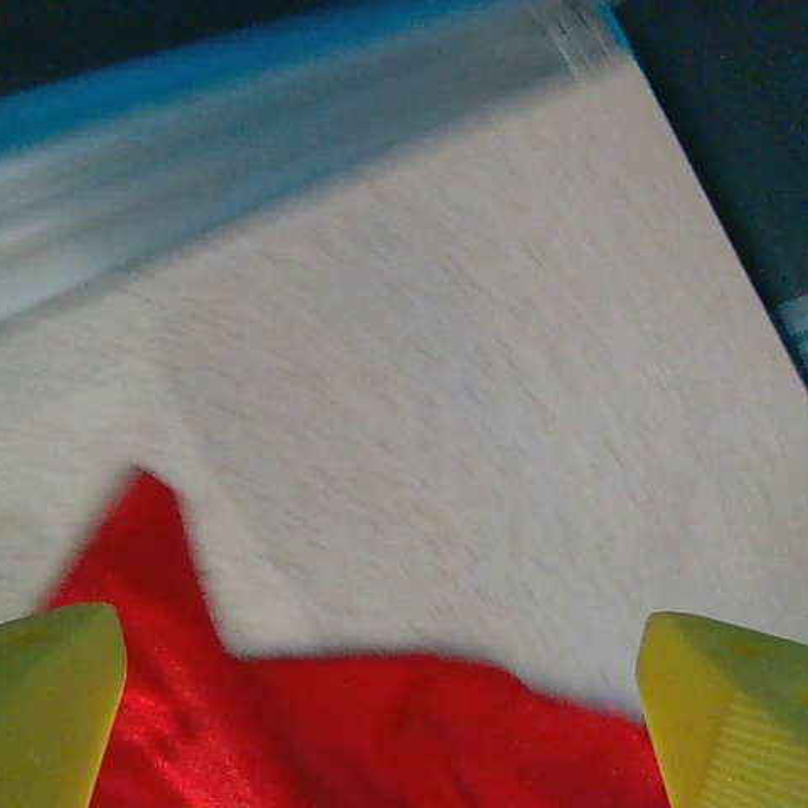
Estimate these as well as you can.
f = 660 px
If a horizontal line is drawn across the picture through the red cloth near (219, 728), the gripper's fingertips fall above it.
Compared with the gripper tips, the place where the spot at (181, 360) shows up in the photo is higher.
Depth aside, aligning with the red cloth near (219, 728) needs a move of 6.3 cm to the left and 15.8 cm down.
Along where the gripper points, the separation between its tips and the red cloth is 10.2 cm.
